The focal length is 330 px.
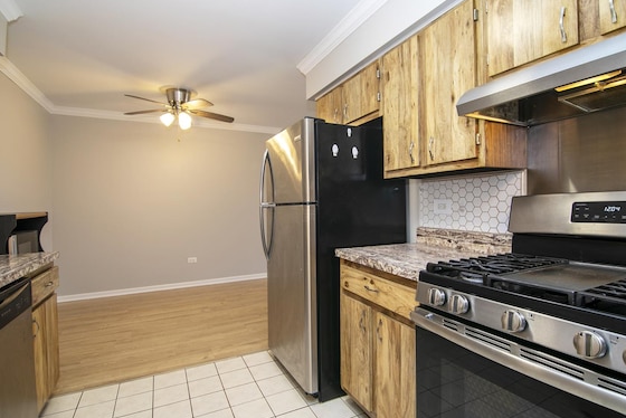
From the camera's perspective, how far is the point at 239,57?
2943mm

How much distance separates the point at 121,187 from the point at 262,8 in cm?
349

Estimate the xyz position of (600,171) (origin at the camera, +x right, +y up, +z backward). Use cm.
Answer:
(117, 15, -132)

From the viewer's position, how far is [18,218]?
7.54 feet

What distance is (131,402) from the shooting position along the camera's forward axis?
211cm

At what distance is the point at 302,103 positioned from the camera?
4322 millimetres

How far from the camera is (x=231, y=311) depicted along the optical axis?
3866 millimetres

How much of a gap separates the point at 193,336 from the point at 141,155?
2828 millimetres

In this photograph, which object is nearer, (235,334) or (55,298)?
(55,298)

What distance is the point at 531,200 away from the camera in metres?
1.52

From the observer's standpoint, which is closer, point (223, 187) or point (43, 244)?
point (43, 244)

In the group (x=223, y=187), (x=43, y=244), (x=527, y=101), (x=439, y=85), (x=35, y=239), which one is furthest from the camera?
(x=223, y=187)

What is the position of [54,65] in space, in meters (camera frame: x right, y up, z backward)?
(-2.34, 1.30, -3.09)

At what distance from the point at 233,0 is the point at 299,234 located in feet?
5.06

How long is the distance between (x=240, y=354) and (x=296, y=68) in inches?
103

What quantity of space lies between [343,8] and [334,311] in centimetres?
199

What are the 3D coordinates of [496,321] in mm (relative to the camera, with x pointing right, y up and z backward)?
(547, -334, -969)

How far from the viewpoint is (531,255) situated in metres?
1.51

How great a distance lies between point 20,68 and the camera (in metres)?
3.18

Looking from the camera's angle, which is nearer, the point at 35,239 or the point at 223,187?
the point at 35,239

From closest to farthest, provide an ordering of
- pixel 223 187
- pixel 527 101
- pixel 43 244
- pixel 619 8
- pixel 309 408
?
pixel 619 8, pixel 527 101, pixel 309 408, pixel 43 244, pixel 223 187

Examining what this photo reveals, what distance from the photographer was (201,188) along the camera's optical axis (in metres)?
5.10

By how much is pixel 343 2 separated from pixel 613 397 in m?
2.32
